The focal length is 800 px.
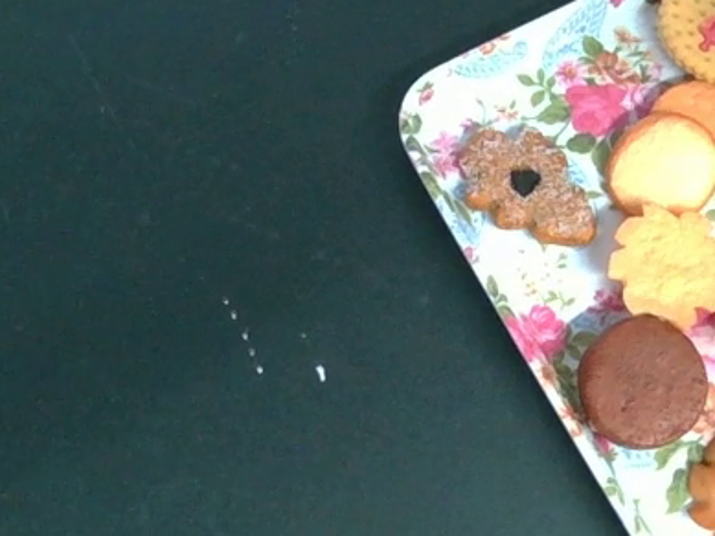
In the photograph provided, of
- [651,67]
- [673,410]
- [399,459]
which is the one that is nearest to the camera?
[673,410]

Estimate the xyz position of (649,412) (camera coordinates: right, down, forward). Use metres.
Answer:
(0.096, 0.048, 0.253)

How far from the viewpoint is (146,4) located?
0.319 meters

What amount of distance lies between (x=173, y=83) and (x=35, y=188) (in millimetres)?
60

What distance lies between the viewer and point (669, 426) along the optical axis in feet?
0.826

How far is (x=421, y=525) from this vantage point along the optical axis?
0.270 m

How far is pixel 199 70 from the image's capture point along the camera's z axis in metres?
0.312

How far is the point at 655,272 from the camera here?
0.266m

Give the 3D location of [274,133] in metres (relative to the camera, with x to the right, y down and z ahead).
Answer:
(-0.029, -0.050, 0.304)

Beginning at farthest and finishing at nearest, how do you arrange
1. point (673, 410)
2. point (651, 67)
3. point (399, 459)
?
point (651, 67) > point (399, 459) > point (673, 410)

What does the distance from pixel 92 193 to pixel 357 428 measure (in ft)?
0.408

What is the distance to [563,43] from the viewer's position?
30.1cm

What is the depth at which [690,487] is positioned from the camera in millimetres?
261

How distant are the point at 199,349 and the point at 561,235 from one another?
0.130 metres

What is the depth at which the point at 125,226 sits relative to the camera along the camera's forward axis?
0.300 meters

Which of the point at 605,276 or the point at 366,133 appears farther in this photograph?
the point at 366,133

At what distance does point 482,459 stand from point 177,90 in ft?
0.569

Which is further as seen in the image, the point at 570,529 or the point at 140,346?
the point at 140,346

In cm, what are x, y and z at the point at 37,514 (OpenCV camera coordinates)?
(-9.9, 7.8, 27.9)

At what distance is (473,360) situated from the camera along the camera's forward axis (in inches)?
11.07

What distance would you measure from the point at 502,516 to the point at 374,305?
85 mm

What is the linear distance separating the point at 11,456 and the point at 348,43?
183mm

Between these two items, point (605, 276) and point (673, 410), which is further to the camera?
point (605, 276)
